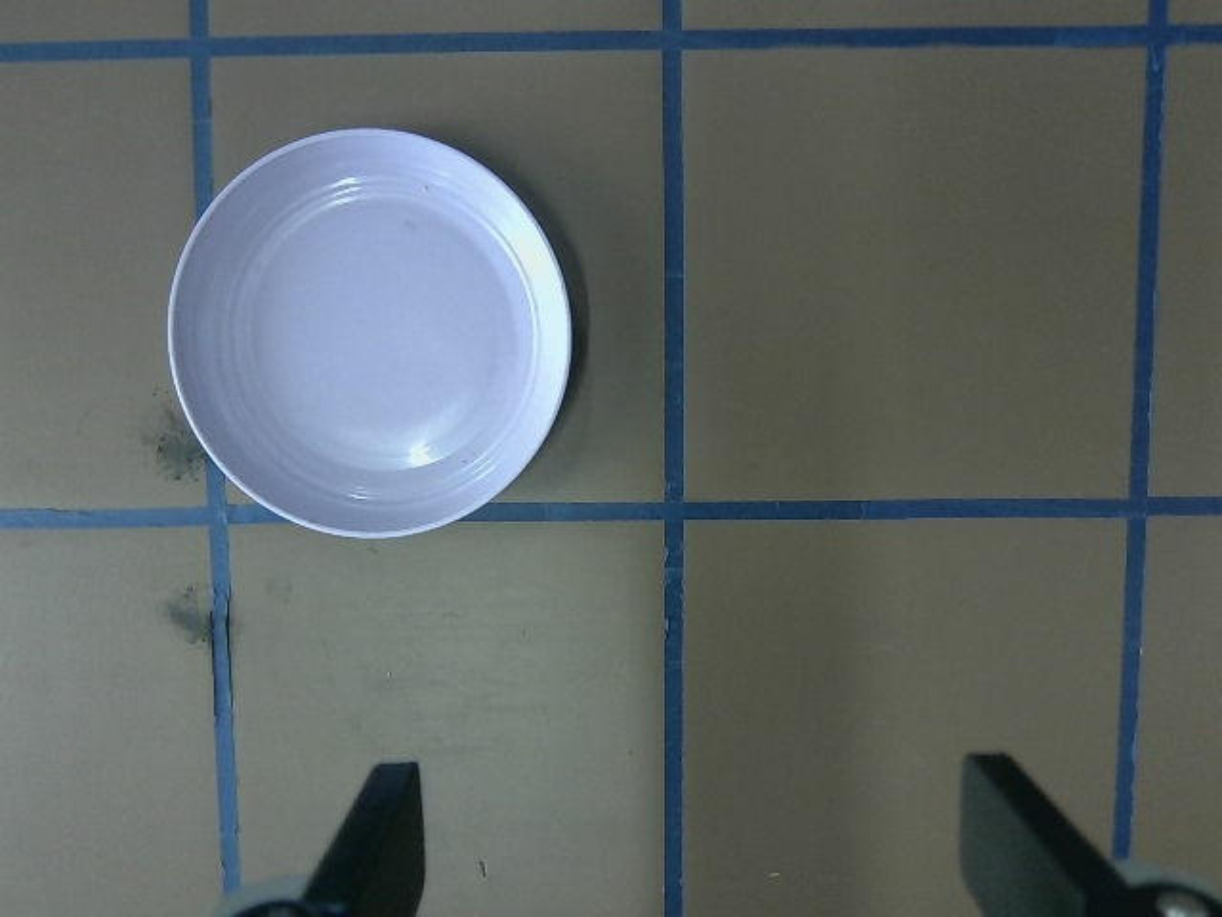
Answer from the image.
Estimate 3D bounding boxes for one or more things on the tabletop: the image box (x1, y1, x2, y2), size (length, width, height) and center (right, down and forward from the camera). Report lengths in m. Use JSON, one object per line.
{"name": "white plate", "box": [168, 130, 571, 537], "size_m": [0.195, 0.193, 0.023], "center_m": [-0.120, -0.061, 0.449]}

